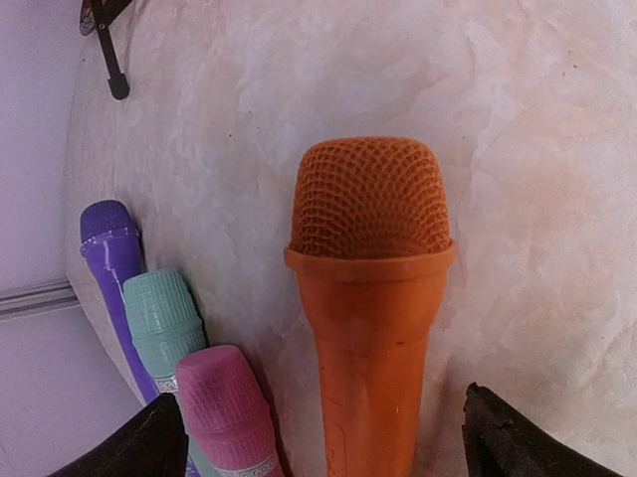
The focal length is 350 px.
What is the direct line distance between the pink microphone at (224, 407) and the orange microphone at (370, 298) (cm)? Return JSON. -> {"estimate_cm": 11.2}
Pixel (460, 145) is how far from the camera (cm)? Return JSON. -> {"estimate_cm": 10.6}
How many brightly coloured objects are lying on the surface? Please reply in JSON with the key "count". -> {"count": 4}
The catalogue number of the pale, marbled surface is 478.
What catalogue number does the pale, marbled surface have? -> The catalogue number of the surface is 478.
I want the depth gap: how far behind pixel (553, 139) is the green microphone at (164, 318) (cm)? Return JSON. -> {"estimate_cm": 9.2}
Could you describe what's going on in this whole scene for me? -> An orange microphone lies on a pale, marbled surface, with purple, teal and pink ones grouped to its left. Two dark gripper fingers reach in from the bottom edge, on either side of the orange one. Part of a thin black object shows at the top left.
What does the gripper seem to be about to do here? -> Pick up the orange microphone
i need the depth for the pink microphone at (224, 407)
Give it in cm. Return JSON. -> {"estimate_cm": 15.0}
